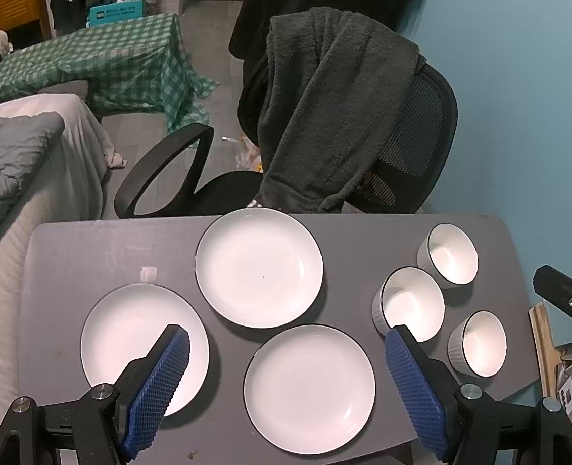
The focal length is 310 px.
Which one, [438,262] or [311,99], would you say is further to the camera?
[311,99]

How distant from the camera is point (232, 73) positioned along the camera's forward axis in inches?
63.74

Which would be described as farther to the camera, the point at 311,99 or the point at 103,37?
the point at 103,37

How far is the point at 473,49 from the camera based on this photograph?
1.893 ft

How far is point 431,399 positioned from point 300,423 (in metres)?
0.329

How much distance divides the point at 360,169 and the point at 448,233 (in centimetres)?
22.7

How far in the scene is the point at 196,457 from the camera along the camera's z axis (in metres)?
0.297

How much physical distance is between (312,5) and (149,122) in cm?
95.7

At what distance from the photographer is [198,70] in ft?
5.198

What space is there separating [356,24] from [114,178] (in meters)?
1.145

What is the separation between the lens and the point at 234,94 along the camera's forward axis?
1.536 meters

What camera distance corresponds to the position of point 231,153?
1.348 metres

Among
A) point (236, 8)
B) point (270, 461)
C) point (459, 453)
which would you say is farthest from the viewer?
point (236, 8)

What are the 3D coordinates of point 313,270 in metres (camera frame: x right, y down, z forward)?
(0.036, 0.050, 0.410)

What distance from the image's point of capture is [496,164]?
0.592 m

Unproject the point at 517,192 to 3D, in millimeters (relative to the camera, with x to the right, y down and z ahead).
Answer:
(508, -94, 540)

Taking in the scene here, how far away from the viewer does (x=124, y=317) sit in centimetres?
34.9

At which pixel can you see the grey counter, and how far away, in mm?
[86, 253], 385 mm
